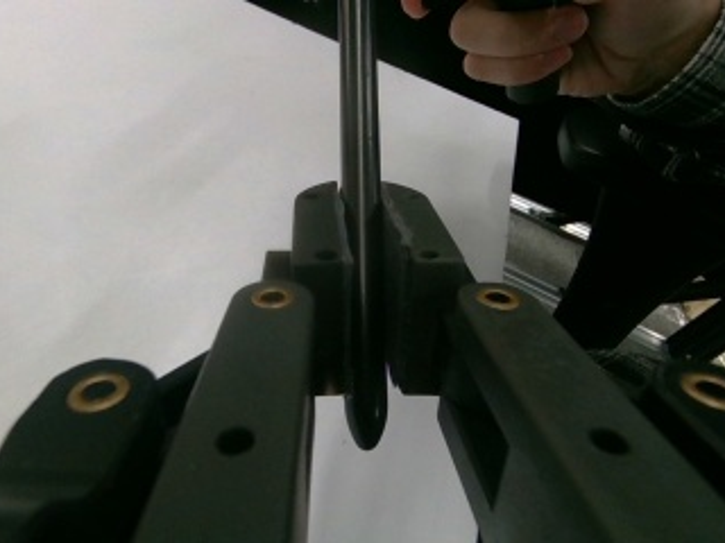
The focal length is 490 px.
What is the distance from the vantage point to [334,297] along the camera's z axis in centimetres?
9.0

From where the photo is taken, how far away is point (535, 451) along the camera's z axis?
0.057 m

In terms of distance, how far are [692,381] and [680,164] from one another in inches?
11.61

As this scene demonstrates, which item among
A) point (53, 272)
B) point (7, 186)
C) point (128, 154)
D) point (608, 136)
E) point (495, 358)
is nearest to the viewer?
point (495, 358)

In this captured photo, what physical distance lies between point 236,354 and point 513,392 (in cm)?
3.7

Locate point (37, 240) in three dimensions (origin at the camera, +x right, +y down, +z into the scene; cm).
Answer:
(-15.2, -1.4, 21.9)

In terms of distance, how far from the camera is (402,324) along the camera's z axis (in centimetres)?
9.2

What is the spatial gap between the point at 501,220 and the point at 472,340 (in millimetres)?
317

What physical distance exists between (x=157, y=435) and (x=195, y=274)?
0.608 feet

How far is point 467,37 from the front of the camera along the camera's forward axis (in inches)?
8.75

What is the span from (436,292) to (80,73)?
13.30 inches

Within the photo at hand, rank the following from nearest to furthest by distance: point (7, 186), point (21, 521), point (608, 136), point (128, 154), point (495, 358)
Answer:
point (21, 521)
point (495, 358)
point (7, 186)
point (128, 154)
point (608, 136)

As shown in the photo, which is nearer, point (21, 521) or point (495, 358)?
point (21, 521)

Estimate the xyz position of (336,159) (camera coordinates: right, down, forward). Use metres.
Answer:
(-0.019, -0.081, 0.355)

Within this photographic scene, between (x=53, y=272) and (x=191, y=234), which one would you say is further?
(x=191, y=234)

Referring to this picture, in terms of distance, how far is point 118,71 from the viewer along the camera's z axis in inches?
13.26

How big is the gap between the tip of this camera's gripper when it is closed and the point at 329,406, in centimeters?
12.5

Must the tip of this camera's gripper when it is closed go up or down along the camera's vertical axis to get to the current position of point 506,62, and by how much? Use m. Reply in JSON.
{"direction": "up", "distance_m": 0.092}

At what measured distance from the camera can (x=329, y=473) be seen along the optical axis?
19.4cm

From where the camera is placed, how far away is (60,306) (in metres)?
0.201

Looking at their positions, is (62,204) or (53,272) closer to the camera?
(53,272)

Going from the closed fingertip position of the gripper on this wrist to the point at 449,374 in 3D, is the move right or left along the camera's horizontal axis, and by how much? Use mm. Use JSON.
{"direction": "right", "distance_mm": 18}

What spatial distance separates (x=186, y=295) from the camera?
0.749 feet

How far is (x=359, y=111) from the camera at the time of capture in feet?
0.382

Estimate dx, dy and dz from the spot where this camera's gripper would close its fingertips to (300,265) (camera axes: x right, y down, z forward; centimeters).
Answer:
(-0.9, 0.4, -1.9)

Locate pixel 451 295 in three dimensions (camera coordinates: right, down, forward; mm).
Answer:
(16, 4, 89)
